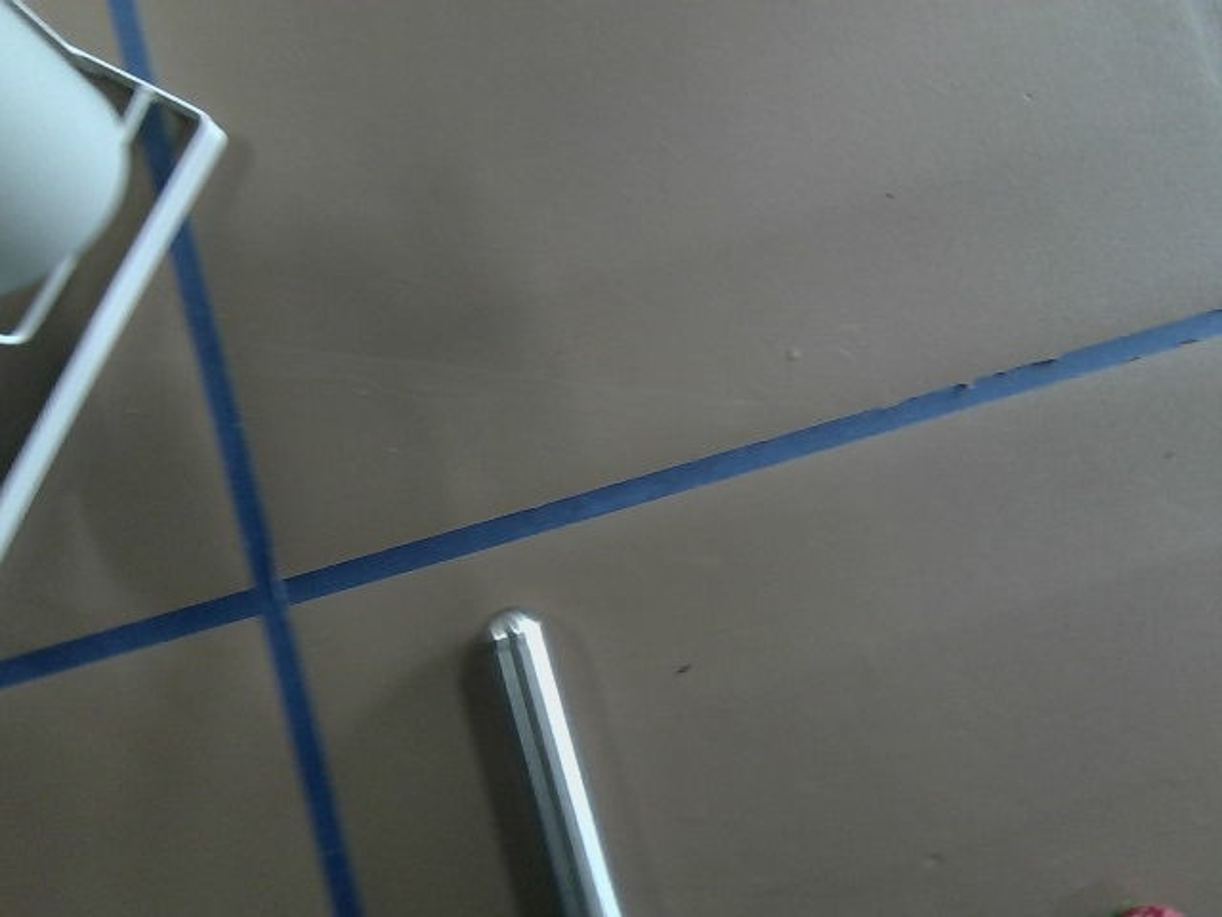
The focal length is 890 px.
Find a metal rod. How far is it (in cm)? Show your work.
Pixel: (569, 831)
Endpoints: (529, 773), (577, 760)
Span in the image = sqrt((577 - 529)**2 + (773 - 760)**2) = 50 px
Real span ~ 1.7 cm
Distance = focal length * real span / span in the image = 890 * 1.7 / 50 = 30.3 cm
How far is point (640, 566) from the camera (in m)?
0.325
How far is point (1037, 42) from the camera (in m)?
0.345
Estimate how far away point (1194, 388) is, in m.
0.338
